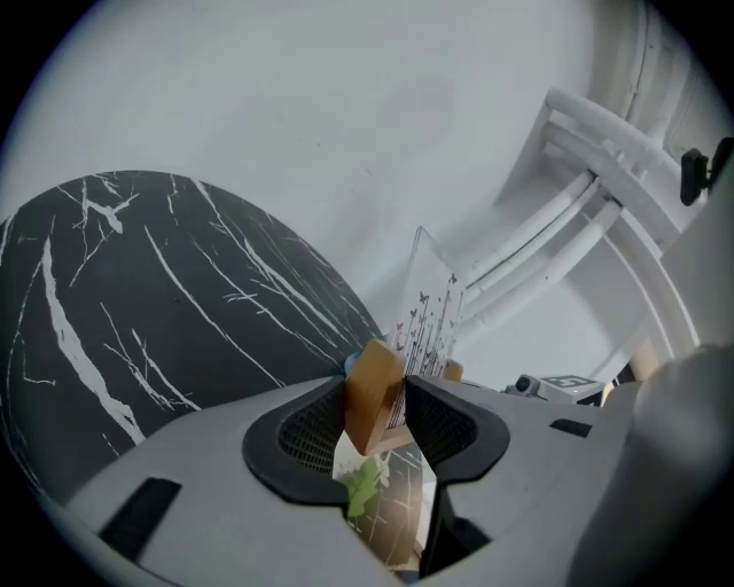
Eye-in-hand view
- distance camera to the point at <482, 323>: 562 mm.
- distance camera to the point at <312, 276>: 426 mm.
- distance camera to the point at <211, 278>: 194 mm.
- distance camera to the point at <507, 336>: 686 mm.
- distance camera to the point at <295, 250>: 431 mm.
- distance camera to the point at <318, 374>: 257 mm.
